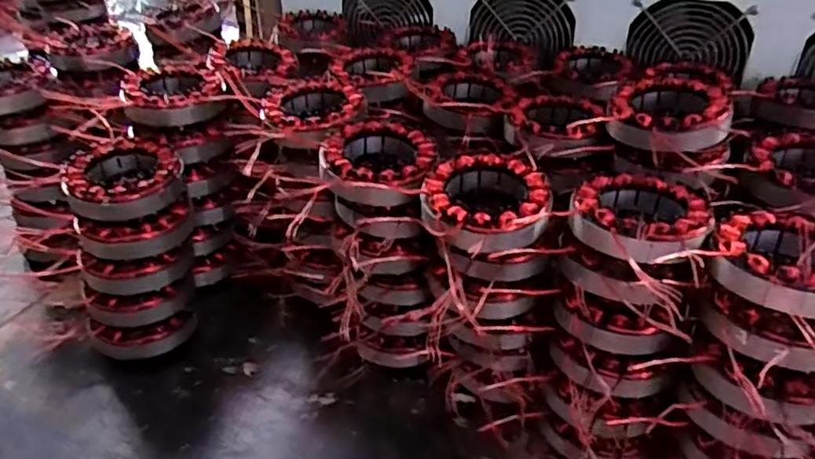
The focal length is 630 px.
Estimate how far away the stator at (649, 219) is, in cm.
41.5
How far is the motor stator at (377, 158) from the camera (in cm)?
47.3
